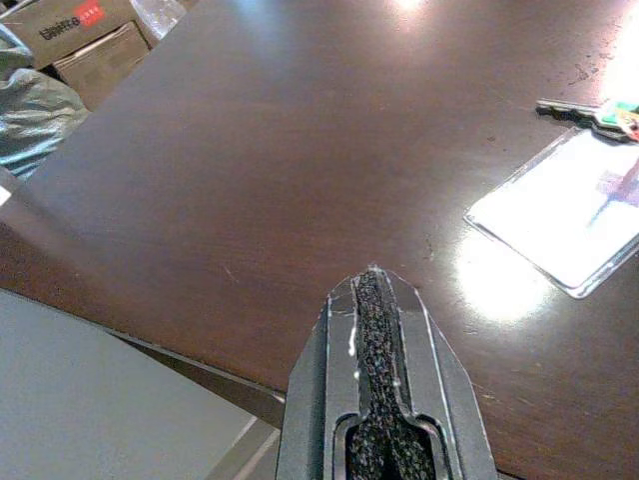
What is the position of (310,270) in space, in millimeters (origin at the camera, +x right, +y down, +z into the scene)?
(-7, 13, 197)

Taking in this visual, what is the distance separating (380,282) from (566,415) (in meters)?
0.095

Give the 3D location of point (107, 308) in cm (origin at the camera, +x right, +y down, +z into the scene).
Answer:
(-11.7, 3.5, 21.9)

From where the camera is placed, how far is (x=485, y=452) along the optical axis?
0.063 m

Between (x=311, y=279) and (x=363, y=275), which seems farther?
(x=311, y=279)

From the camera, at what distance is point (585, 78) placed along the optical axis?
21.9 cm

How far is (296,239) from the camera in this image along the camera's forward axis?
21.1cm

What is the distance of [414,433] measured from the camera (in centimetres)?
6.4

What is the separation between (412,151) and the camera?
224 mm

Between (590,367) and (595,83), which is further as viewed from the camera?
(595,83)

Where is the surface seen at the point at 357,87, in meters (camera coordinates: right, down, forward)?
(0.022, -0.104, 0.273)

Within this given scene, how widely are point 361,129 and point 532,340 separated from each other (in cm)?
15.1

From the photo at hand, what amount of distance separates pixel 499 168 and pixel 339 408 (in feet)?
0.563

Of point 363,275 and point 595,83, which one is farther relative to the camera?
point 595,83

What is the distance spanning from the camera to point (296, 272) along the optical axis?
199mm

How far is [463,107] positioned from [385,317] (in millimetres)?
191

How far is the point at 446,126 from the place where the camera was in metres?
0.228

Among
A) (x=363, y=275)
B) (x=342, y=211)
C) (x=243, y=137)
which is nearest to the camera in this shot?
(x=363, y=275)

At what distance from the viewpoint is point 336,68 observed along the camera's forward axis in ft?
0.966

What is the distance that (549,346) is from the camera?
149 mm

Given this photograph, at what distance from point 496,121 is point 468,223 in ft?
0.227

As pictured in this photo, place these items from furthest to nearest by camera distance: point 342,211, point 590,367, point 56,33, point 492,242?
1. point 56,33
2. point 342,211
3. point 492,242
4. point 590,367

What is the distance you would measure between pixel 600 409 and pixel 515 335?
3.3 centimetres
